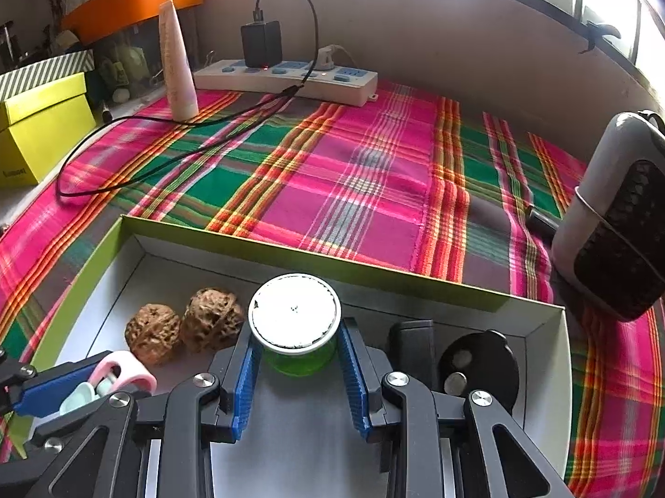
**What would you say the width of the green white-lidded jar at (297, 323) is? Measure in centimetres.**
3.2 cm

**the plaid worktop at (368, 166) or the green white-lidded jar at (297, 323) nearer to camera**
the green white-lidded jar

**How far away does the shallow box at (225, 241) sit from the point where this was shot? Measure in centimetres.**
12.9 cm

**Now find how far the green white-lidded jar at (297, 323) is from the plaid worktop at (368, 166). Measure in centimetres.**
15.5 cm

